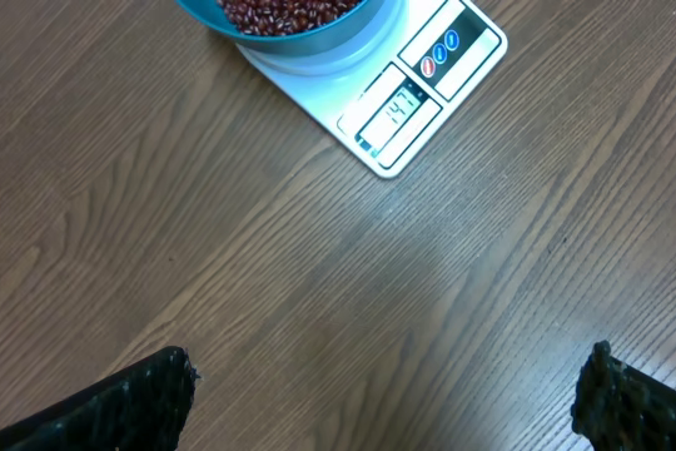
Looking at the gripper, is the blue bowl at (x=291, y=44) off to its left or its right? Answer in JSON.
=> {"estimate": "left"}
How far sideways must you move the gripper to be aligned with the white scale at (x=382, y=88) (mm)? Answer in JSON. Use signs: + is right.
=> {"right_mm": -7}
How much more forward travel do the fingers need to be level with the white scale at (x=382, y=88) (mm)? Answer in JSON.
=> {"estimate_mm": 266}
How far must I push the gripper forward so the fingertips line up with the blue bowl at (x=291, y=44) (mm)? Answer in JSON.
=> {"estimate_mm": 216}
